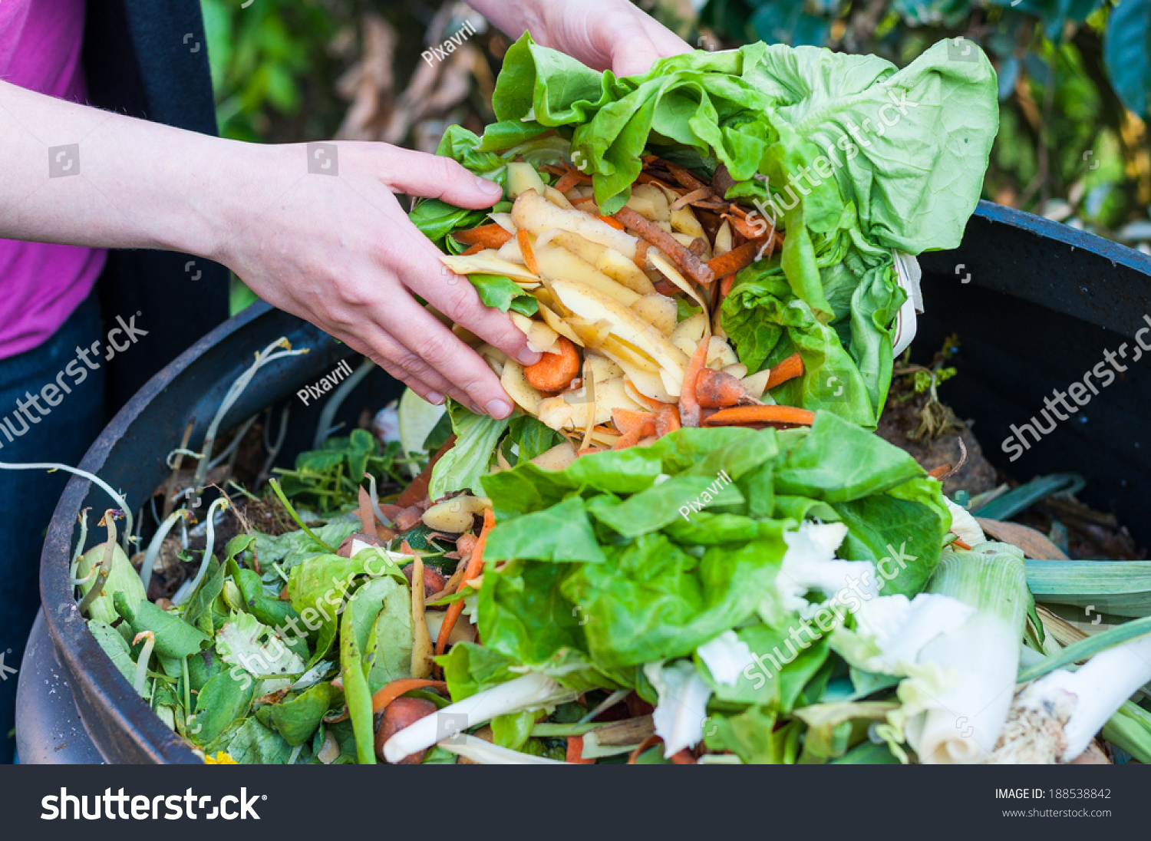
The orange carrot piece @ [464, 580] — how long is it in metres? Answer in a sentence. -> A ruler laid along the orange carrot piece @ [464, 580] would read about 0.074 metres.
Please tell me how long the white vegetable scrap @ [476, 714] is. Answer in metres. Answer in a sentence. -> The real-world length of the white vegetable scrap @ [476, 714] comes to approximately 0.089 metres.
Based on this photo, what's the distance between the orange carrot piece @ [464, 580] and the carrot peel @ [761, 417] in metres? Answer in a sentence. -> The orange carrot piece @ [464, 580] and the carrot peel @ [761, 417] sit about 0.160 metres from each other.
